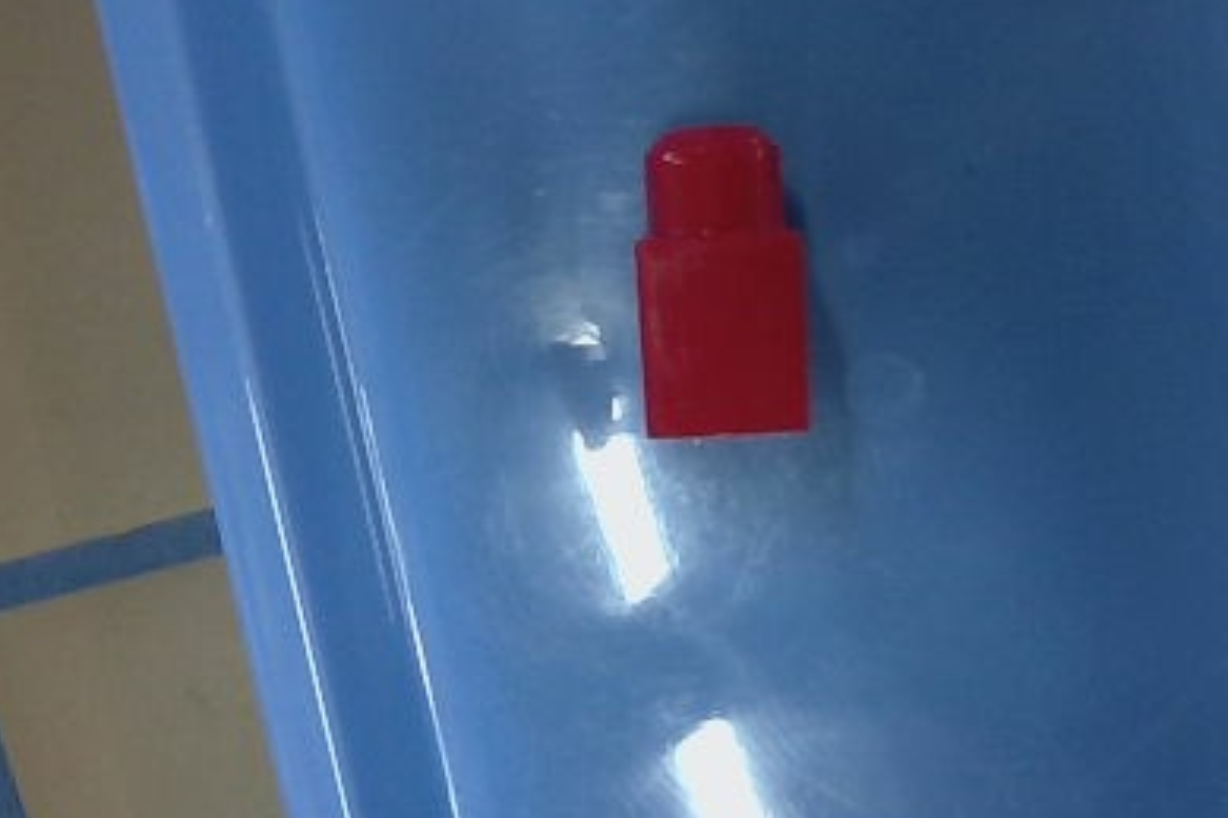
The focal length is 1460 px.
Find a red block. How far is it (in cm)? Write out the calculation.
Position in the image: (721, 254)
Endpoints: (714, 127), (727, 433)
Apparent span = √((727 - 714)² + (433 - 127)²) = 306 px
Actual span ≈ 5.8 cm
Distance = focal length · actual span / apparent span = 1460 · 5.8 / 306 = 27.7 cm
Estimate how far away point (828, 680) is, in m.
0.310
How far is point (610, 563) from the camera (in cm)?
30.8
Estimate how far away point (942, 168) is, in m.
0.296
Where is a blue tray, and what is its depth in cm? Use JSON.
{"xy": [882, 753], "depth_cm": 31.2}
